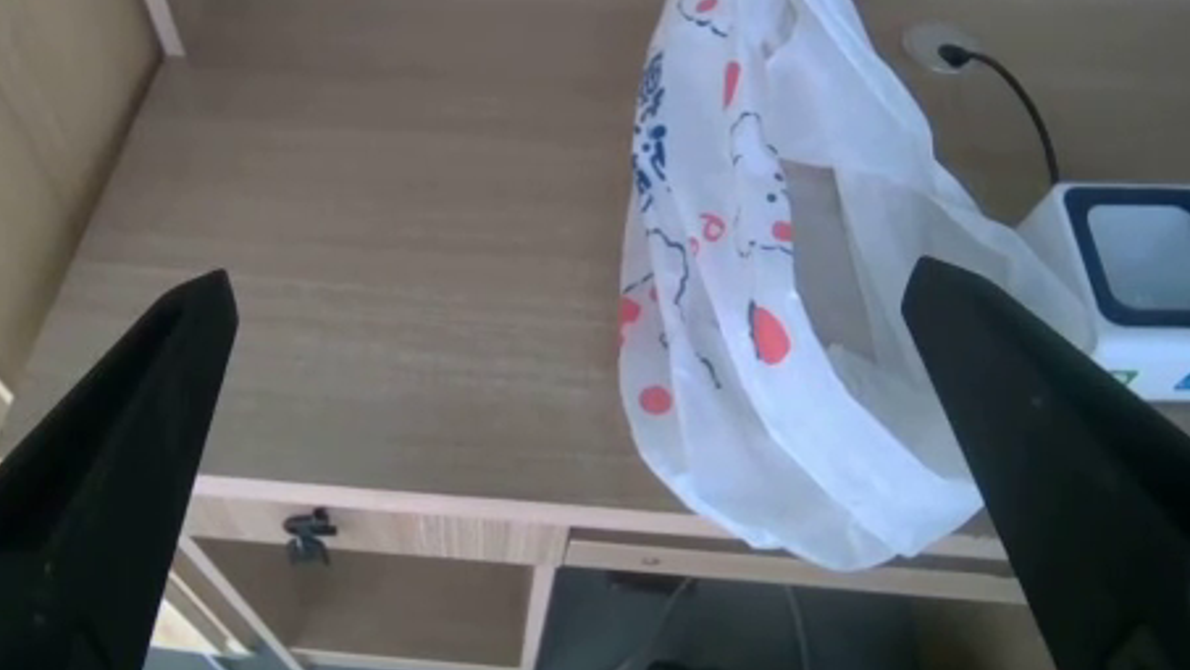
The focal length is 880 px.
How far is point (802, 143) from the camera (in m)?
0.532
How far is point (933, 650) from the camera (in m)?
1.009
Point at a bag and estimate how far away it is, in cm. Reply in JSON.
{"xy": [776, 261], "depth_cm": 36.9}
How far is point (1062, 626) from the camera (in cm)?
9.5
